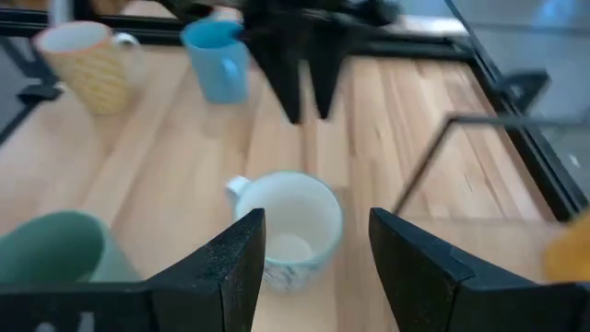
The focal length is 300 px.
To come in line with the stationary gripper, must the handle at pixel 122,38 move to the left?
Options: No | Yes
No
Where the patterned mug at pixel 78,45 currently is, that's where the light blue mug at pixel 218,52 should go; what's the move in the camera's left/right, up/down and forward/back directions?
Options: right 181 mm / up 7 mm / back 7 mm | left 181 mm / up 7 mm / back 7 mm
left 181 mm / up 7 mm / back 7 mm
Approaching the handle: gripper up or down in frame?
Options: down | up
up
